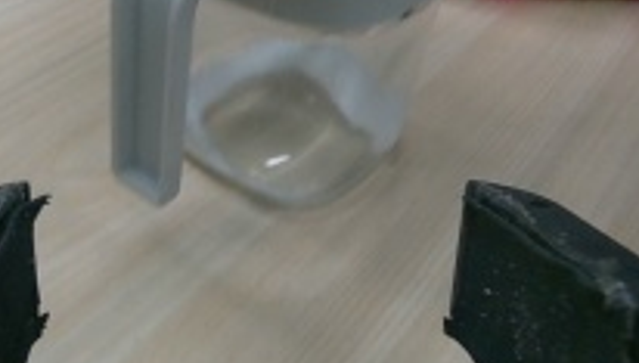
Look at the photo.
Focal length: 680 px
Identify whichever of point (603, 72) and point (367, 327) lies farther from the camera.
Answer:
point (603, 72)
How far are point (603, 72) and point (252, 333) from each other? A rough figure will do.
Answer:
206 mm
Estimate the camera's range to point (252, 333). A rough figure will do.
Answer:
185 mm
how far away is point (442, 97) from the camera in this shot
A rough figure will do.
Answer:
282 mm
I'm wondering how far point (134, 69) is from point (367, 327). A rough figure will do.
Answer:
95 mm
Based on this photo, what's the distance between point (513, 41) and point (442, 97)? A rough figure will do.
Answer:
62 mm
